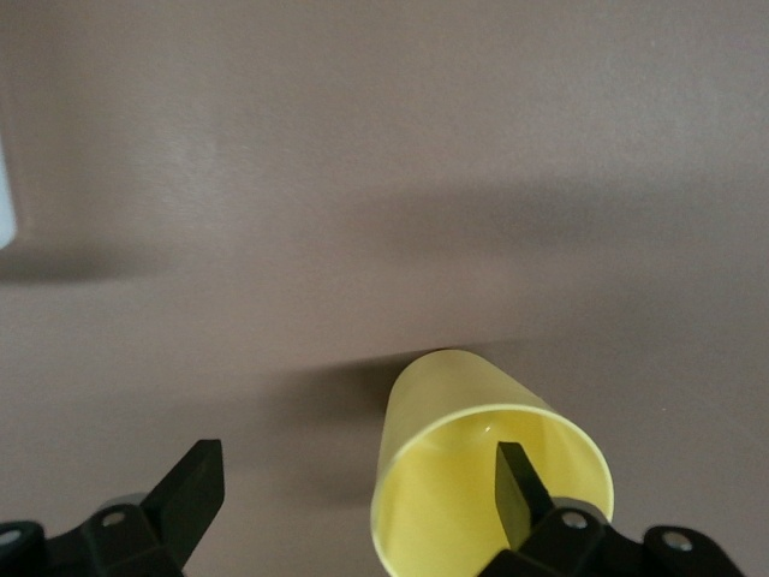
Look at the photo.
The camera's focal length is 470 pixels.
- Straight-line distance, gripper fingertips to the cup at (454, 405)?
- approximately 4.5 cm
